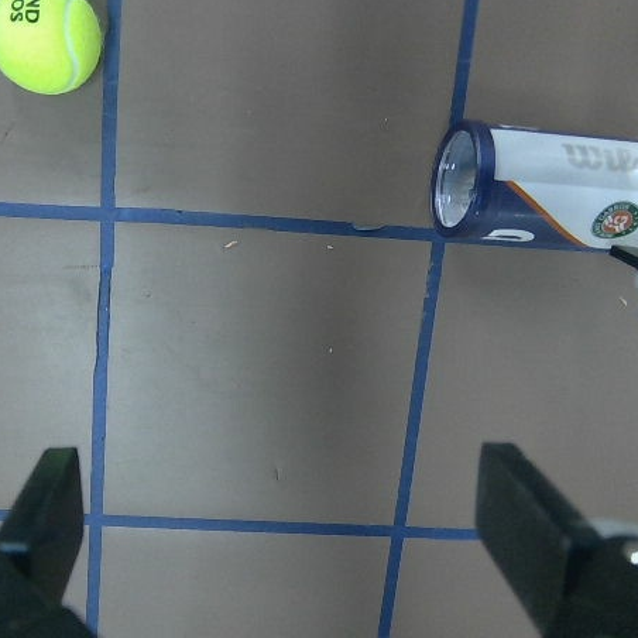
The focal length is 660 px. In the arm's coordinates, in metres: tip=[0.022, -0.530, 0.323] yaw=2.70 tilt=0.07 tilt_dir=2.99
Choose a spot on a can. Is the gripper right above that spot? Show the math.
Can: at (510, 185)
Where the gripper would land: (228, 268)
Error right in the image ≈ 0.169 m
Error up in the image ≈ 0.057 m
Image right, in the arm's axes = (cos(yaw), sin(yaw)) = (cos(2.70), sin(2.70)) = (-0.904, 0.427)
Image up, in the arm's axes = (-sin(yaw), cos(yaw)) = (-0.427, -0.904)
Move = error right × image right + error up × image up = 0.169 × (-0.904, 0.427) + 0.057 × (-0.427, -0.904) = (-0.177, 0.021) m
Goal = tip + move = (0.022, -0.530) + (-0.177, 0.021) = (-0.155, -0.509) m
Length of the move = √((-0.177)² + 0.021²) = 0.178 m
Lined up (within 0.02 m)? 0.178 ≥ 0.02, so no
